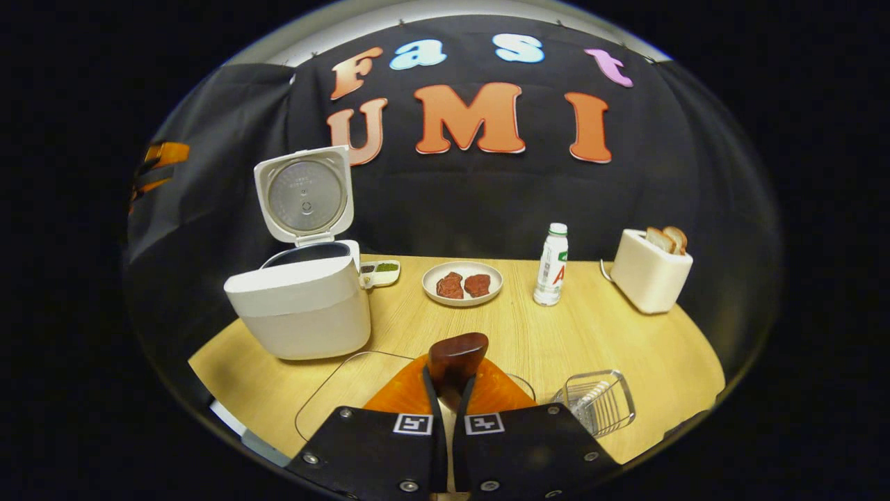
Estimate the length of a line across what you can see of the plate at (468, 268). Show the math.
True size ≈ 19.8 cm
Edge pixels: (422, 283), (502, 283)
Size in pixels = 502 − 422 = 80 px
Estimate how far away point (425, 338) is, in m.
0.369
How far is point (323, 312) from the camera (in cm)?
26.3
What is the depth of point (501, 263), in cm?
68.0
